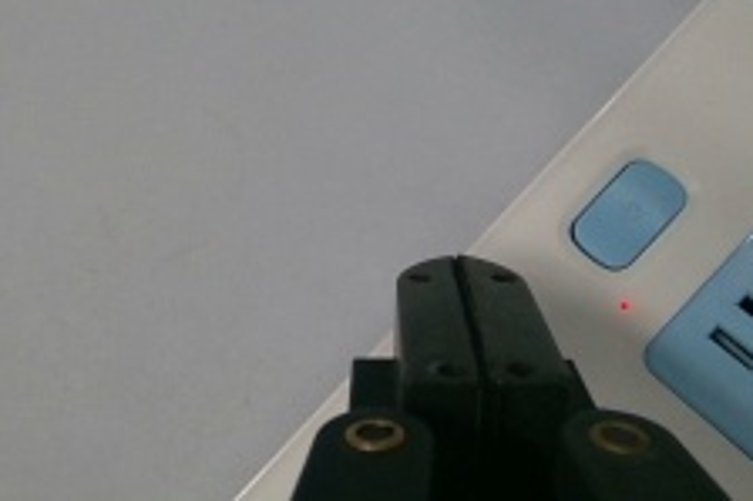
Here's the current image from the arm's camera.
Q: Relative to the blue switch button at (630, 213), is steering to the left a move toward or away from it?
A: away from
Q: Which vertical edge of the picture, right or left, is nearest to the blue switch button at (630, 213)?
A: right
